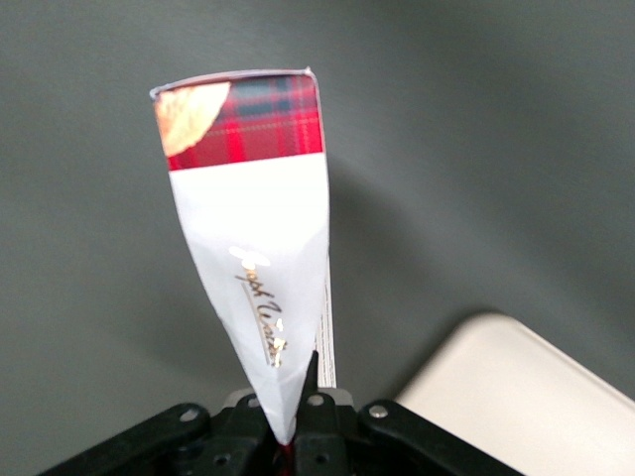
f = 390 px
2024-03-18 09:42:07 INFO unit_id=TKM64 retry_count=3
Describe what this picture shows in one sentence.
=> A black gripper holds a white package with a red tartan band above a plain grey surface, with a pale round-cornered object at the lower right.
In this picture, how far from the camera is the spot at pixel (556, 70) in meters?
=> 0.263
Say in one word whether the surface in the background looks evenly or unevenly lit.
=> Unevenly
I'd like to know which is nearer the camera: the cream tray near (525, 397) or the cookie box near (254, 227).
=> cookie box
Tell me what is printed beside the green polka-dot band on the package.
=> The band is red tartan, not green polka-dot; a golden-brown food picture is beside it.
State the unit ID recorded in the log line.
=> TKM64
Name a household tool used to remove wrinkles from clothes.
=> An iron
